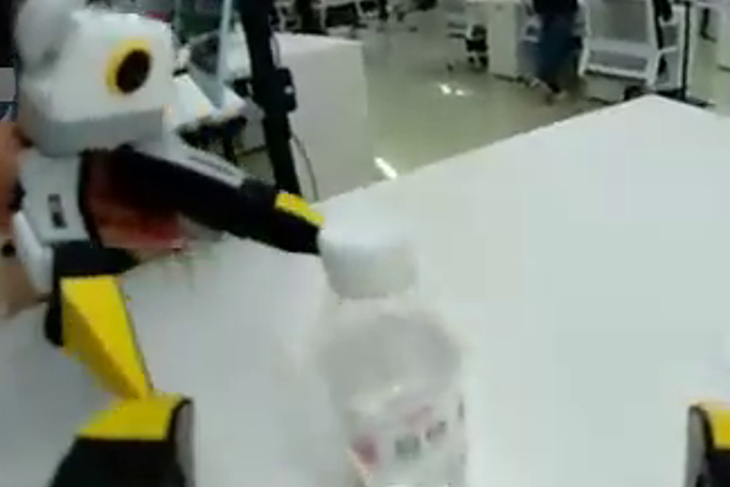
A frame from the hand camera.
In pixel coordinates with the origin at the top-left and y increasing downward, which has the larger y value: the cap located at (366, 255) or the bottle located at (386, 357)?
The bottle.
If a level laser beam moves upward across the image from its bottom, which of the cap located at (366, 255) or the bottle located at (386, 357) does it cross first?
The bottle.
